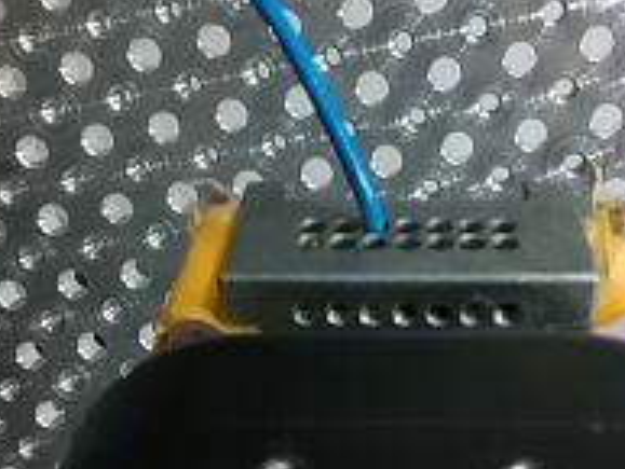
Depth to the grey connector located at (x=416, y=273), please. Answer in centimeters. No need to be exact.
approximately 11 centimeters

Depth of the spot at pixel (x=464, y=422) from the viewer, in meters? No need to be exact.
approximately 0.08 meters

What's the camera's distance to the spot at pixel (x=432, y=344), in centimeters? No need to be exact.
approximately 9 centimeters

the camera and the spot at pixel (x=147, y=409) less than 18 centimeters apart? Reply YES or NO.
YES

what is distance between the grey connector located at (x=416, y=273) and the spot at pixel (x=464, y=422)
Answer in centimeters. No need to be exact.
approximately 3 centimeters

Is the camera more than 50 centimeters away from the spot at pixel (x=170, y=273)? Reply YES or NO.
NO

